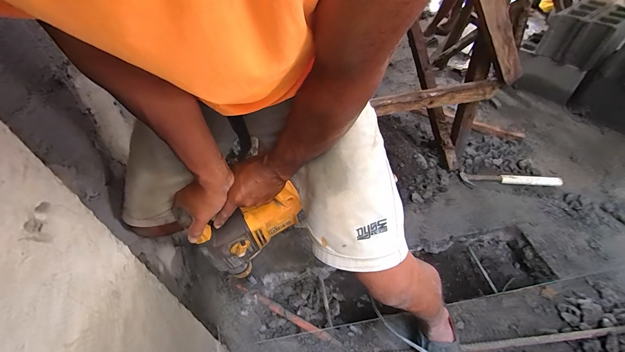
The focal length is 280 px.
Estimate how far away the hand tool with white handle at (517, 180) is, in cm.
108.7
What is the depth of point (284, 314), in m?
0.802
